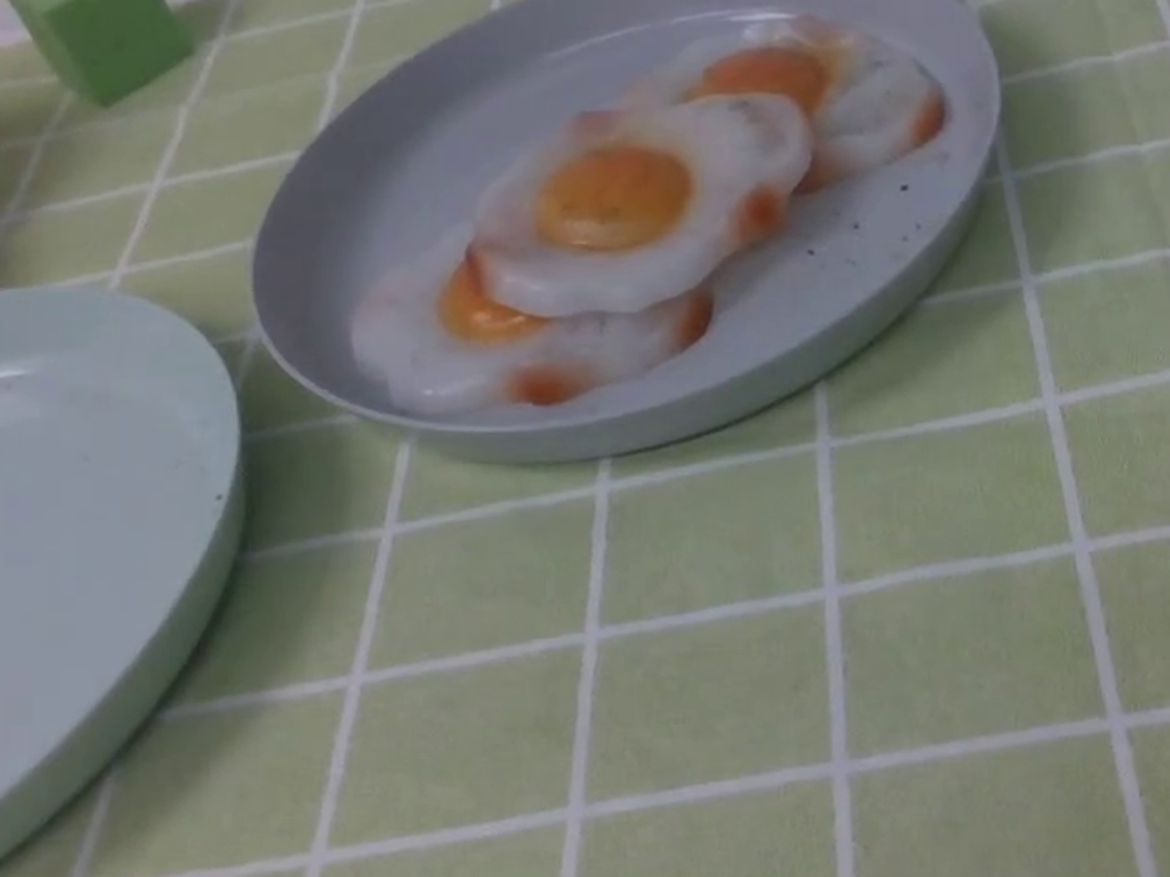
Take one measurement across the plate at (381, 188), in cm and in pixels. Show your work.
Actual size ≈ 18.3 cm
Opposite edges: (264, 331), (998, 87)
Size in the image = √((998 − 264)² + (331 − 87)²) = 773 px
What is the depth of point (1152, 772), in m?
0.269
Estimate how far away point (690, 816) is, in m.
0.283
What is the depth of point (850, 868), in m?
0.269
